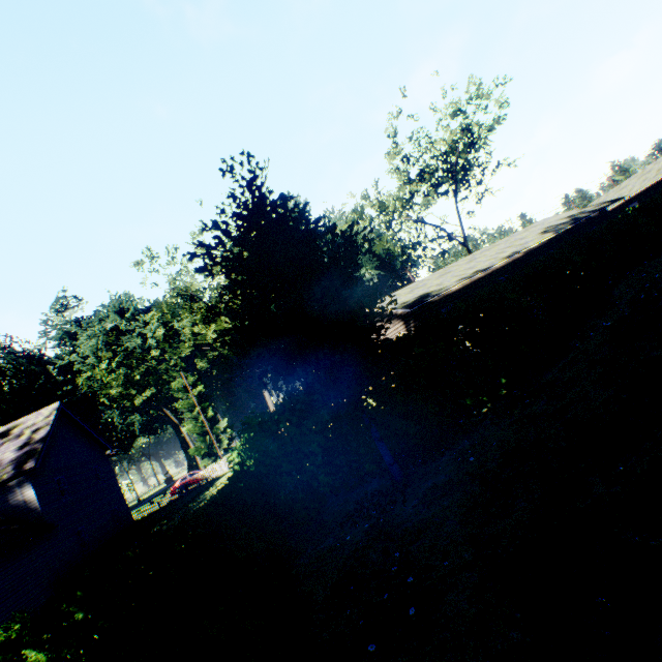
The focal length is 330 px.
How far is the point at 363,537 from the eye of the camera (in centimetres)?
660

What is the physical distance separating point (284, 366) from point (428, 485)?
455 cm

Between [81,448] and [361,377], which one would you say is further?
[81,448]

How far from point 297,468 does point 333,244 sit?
18.9 feet

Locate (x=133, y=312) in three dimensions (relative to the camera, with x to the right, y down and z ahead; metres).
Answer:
(-35.40, -3.25, 59.47)

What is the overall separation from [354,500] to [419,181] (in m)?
37.3

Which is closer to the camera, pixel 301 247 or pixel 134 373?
pixel 301 247

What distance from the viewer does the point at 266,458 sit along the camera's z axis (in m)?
8.68

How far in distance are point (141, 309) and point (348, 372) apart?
62048mm

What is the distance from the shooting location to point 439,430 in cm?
1039

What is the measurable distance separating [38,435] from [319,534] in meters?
23.3

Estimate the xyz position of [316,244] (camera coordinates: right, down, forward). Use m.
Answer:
(-0.40, -2.31, 8.86)

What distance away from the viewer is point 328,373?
725cm

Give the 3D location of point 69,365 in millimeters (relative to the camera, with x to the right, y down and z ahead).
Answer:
(-47862, 6350, 60656)

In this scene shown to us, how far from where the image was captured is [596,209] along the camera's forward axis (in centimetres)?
2544

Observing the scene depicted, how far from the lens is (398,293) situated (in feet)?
85.8

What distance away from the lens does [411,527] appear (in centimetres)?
605

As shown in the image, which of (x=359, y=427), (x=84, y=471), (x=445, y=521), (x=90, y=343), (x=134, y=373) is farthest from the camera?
(x=90, y=343)

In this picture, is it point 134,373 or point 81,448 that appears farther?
point 134,373

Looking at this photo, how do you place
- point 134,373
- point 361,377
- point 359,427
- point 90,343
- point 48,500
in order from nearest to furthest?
point 359,427 → point 361,377 → point 48,500 → point 134,373 → point 90,343

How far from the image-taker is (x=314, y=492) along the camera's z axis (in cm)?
881

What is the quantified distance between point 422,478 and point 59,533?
22.9 m

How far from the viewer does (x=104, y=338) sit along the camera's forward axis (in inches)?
2195
